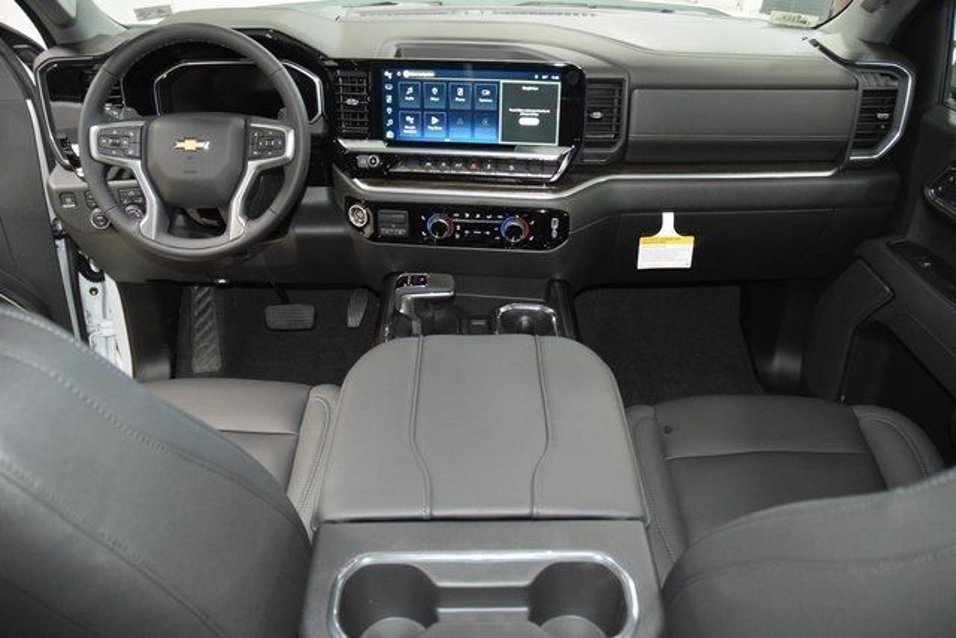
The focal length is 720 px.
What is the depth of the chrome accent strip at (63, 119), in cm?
131.9
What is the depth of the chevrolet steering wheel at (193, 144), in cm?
119.7
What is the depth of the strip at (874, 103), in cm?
134.5
